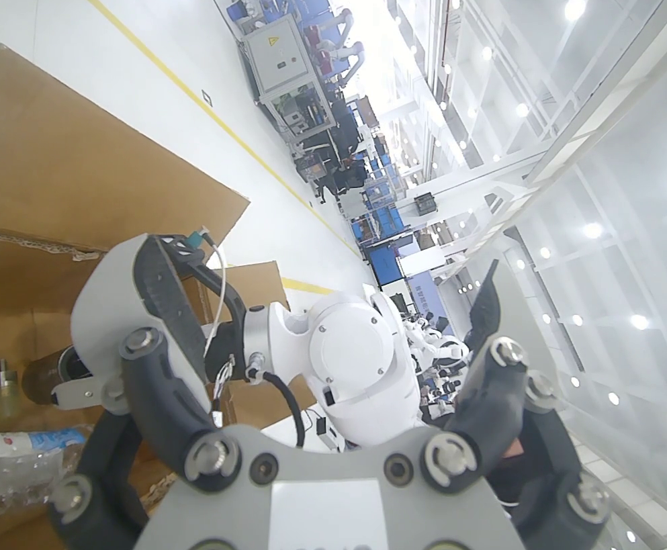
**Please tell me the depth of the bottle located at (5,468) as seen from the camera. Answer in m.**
0.27

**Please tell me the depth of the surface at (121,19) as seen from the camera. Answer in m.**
1.74

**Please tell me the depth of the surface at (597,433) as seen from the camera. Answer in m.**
7.46

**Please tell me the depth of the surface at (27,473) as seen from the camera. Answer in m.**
0.29

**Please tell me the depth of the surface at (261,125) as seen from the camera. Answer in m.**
3.90

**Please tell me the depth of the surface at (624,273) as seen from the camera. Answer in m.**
5.77

